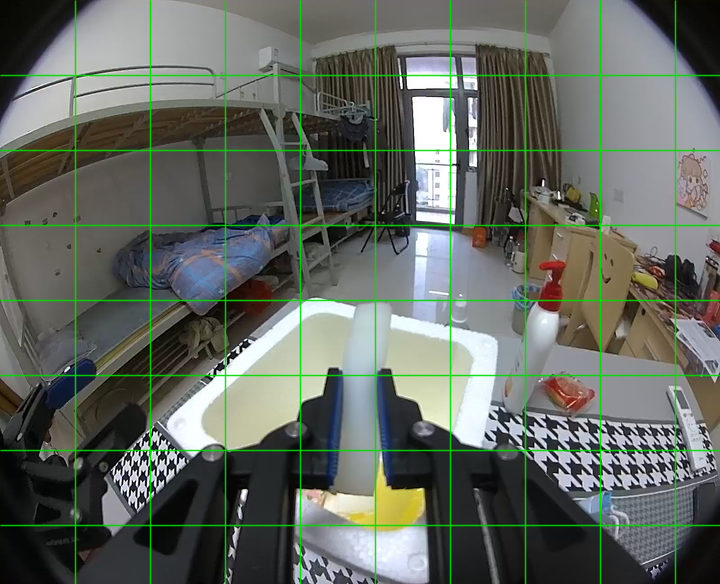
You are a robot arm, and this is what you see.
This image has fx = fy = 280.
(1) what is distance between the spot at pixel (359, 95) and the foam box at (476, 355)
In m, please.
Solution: 4.03 metres
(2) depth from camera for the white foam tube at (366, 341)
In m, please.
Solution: 0.14 metres
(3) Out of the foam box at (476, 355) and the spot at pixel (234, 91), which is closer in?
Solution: the foam box at (476, 355)
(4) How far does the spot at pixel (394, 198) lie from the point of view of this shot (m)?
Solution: 3.00 metres
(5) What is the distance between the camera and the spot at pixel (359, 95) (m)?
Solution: 2.97 metres
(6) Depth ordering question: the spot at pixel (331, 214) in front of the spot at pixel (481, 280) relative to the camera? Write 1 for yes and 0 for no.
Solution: 0
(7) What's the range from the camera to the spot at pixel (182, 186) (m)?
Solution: 1.87 metres
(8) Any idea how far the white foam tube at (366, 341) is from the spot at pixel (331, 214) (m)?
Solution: 2.91 metres
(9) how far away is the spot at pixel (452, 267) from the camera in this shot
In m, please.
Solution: 2.57 metres
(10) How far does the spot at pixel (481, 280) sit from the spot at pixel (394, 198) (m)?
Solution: 1.41 metres
